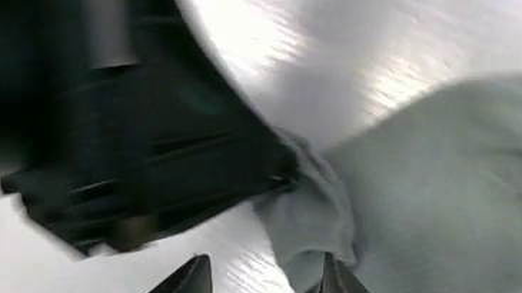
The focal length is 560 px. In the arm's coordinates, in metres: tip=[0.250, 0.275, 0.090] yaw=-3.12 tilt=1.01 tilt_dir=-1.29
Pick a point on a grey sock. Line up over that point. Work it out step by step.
Grey sock: pixel (484, 192)
Spot straight below the gripper: (349, 265)
Gap right in the picture ≈ 0.051 m
Gap up in the picture ≈ 0.027 m
Picture right, in the arm's axes = (cos(yaw), sin(yaw)) = (cos(-3.12), sin(-3.12)) = (-1.000, -0.022)
Picture up, in the arm's axes = (-sin(yaw), cos(yaw)) = (0.022, -1.000)
Move = gap right × picture right + gap up × picture up = 0.051 × (-1.000, -0.022) + 0.027 × (0.022, -1.000) = (-0.050, -0.028) m
Target = tip + move = (0.250, 0.275) + (-0.050, -0.028) = (0.200, 0.247) m
Distance to move = √((-0.050)² + (-0.028)²) = 0.057 m
Already lined up (within 0.02 m)? 0.057 ≥ 0.02, so no
